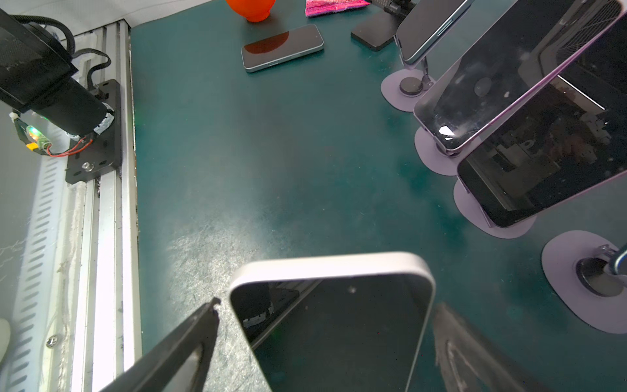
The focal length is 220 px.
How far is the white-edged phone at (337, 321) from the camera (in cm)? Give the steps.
Actual size: about 7.0 cm
Opposite edges: (238, 321), (427, 321)
Size in pixels = 427 - 238 = 189 px
Depth = focal length * actual size / size in pixels = 220 * 7.0 / 189 = 8.1 cm
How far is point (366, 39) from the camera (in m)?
0.39
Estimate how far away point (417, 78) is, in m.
0.34
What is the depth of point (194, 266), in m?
0.25
